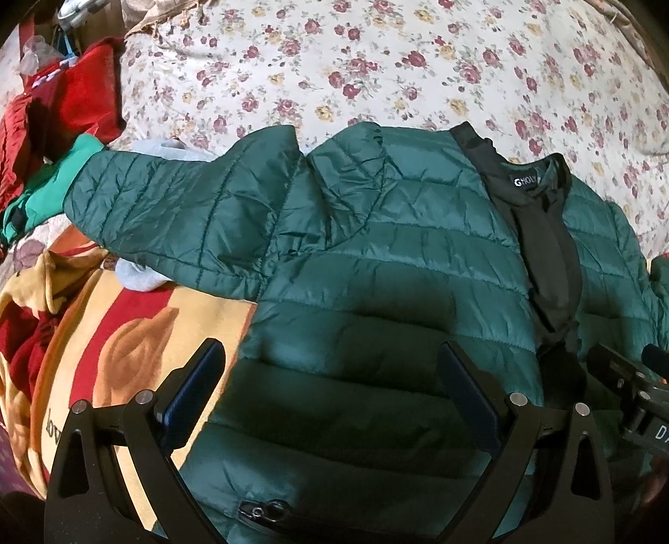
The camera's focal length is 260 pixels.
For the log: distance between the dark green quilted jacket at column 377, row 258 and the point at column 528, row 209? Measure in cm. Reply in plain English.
They're about 16.8 centimetres apart.
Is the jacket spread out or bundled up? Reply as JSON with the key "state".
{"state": "spread out"}
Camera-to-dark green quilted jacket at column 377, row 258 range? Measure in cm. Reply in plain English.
20.1 centimetres or so.
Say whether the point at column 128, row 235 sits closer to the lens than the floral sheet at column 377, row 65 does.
yes
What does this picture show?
A dark green quilted jacket is spread out on a bed with a floral sheet, with black gripper jaws in the foreground.
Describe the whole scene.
A dark green puffer jacket with a black inner edge at the collar lies on a white sheet patterned with pink and yellow flowers. To the left are a yellow, orange and red patterned blanket and some red and bright green fabric. Black gripper jaws reach in from the bottom and right of the view.
